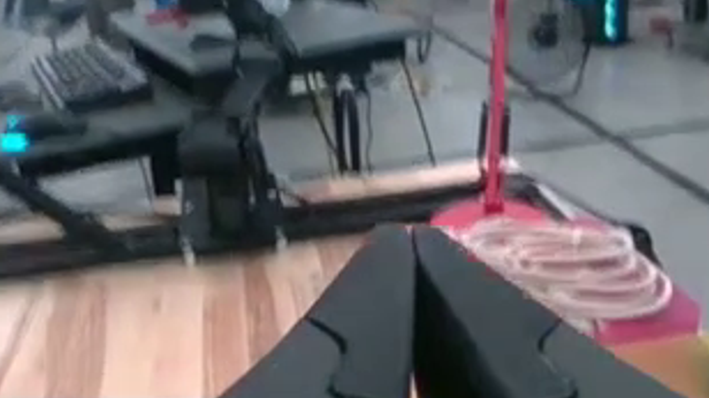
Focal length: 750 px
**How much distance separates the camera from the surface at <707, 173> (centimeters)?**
Somewhere near 328.6 cm.

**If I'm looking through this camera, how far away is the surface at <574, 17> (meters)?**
I'd estimate 5.298 m.

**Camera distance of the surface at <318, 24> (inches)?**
It's about 55.4 in away.

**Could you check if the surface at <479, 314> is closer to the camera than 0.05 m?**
No.

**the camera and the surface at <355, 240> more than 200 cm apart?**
No.

